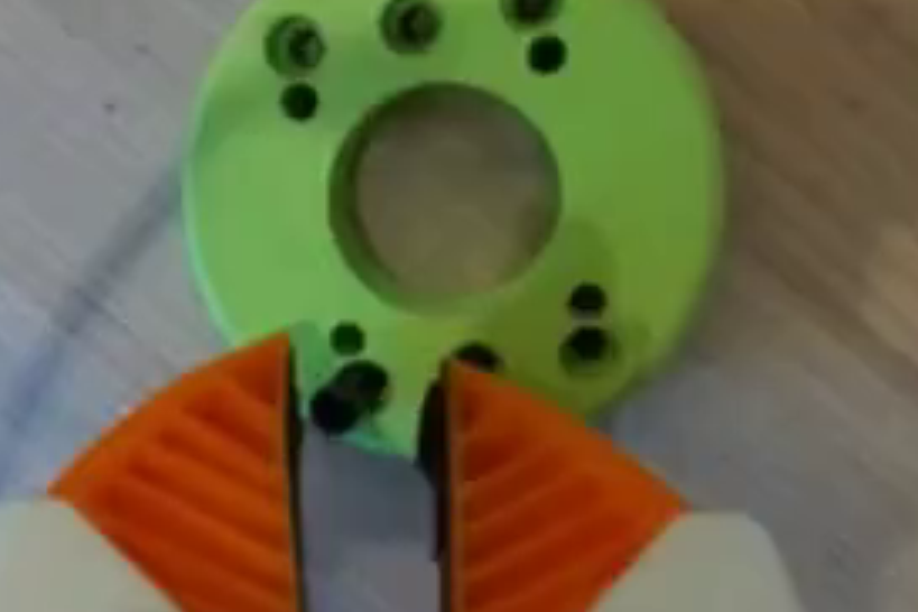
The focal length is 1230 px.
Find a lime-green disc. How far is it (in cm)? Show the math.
Location: (472, 5)
Endpoints: (189, 230), (713, 122)
Span in pixels = sqrt((713 - 189)^2 + (230 - 122)^2) = 535 px
Actual span: about 8.6 cm
Distance = focal length * actual span / span in pixels = 1230 * 8.6 / 535 = 19.8 cm
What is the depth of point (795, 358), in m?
0.216
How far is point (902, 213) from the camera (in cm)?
20.8
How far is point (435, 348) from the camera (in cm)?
20.5
